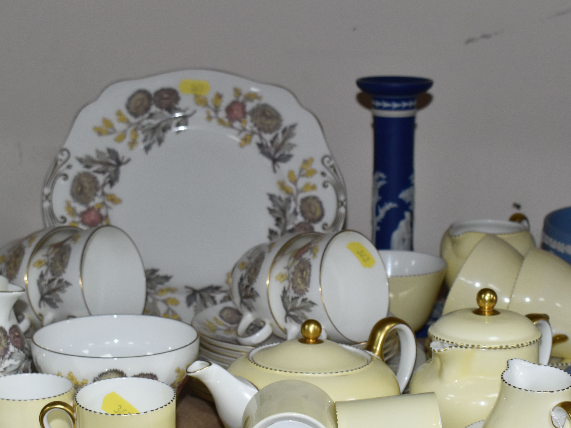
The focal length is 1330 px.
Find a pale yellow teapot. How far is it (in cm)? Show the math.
Pixel: (309, 369)
Endpoints: (190, 375), (414, 351)
Apparent size = √((414 - 190)² + (375 - 351)²) = 225 px
Real size ≈ 13.9 cm
Distance = focal length × real size / apparent size = 1330 × 13.9 / 225 = 82.2 cm
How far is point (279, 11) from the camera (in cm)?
123.0
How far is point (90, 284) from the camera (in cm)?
94.5
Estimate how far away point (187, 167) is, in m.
1.164
